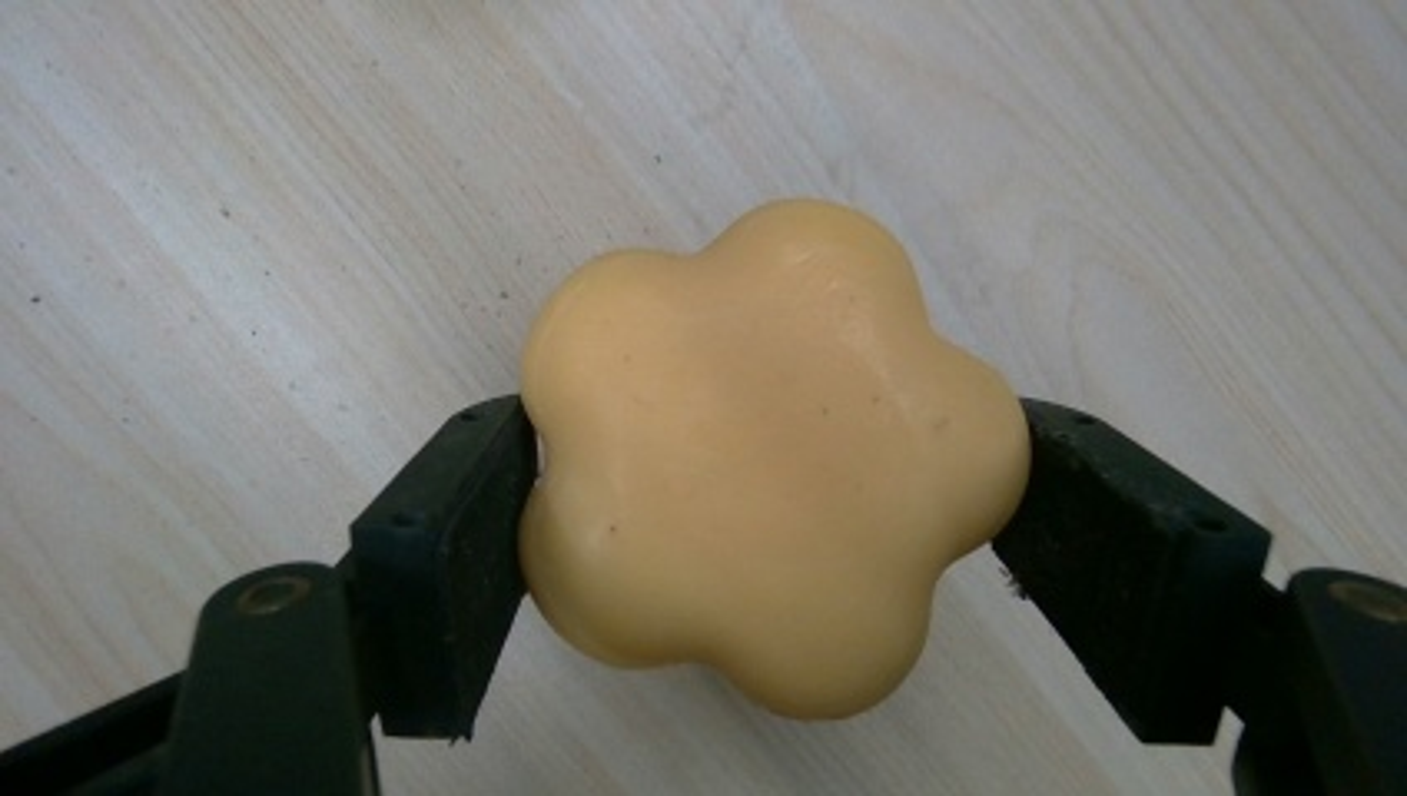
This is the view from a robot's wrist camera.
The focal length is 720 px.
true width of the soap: 2.0 in.
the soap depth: 2.9 in.
